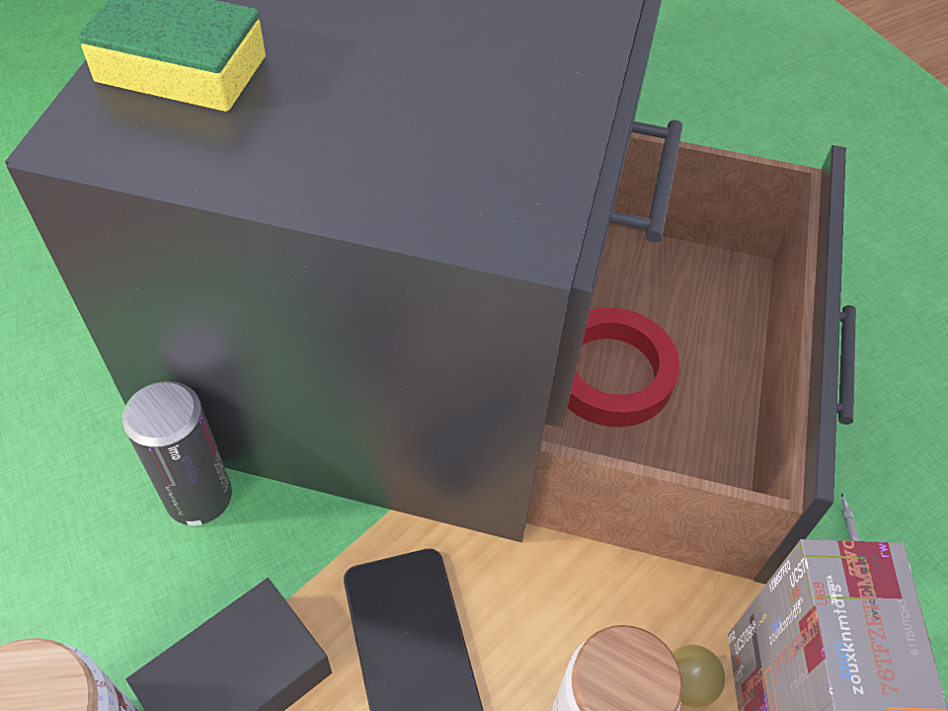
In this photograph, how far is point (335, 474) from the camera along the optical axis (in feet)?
2.40

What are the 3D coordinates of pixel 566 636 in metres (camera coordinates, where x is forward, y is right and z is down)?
(0.702, 0.069, 0.210)

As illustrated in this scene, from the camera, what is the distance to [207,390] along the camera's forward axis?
2.208 ft

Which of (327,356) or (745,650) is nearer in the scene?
(327,356)

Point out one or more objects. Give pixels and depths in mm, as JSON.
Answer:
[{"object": "ball", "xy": [699, 675], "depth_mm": 646}]

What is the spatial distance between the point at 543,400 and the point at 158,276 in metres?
0.25

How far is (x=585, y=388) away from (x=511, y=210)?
0.30 m

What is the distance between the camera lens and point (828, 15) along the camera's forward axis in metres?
1.17

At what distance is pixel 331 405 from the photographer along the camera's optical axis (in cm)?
64.5

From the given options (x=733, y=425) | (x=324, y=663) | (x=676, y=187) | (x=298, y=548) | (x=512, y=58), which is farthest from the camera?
(x=676, y=187)

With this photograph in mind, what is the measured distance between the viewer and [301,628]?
25.80 inches

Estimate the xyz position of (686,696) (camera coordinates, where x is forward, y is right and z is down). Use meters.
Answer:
(0.649, 0.147, 0.236)

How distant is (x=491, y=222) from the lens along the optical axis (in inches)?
20.18

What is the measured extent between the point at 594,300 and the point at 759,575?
11.49 inches

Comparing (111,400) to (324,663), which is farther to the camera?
(111,400)

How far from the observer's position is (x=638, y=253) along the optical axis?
2.990 ft

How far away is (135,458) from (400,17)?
416 millimetres

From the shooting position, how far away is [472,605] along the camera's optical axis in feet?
2.34
